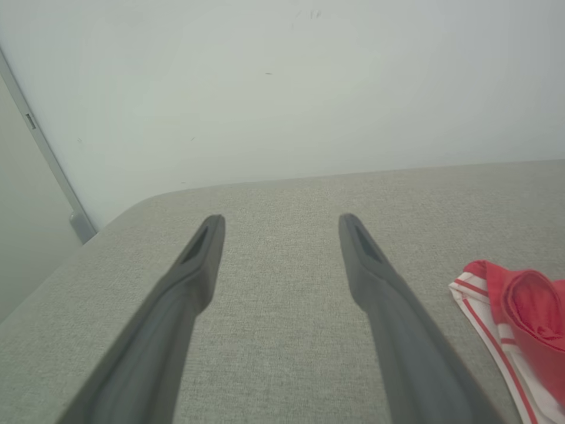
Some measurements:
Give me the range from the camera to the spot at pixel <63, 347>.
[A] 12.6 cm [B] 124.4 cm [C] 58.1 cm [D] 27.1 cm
[D] 27.1 cm
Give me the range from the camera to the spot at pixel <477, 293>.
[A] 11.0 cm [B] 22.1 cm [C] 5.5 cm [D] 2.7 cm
[B] 22.1 cm
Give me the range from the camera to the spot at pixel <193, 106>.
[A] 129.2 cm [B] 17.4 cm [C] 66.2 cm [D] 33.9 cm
[C] 66.2 cm
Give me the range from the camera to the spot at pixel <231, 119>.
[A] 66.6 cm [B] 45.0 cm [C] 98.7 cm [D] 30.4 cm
[A] 66.6 cm
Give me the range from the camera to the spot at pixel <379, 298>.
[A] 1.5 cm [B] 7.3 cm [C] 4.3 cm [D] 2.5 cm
[B] 7.3 cm
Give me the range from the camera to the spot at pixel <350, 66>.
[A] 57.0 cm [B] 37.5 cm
[A] 57.0 cm
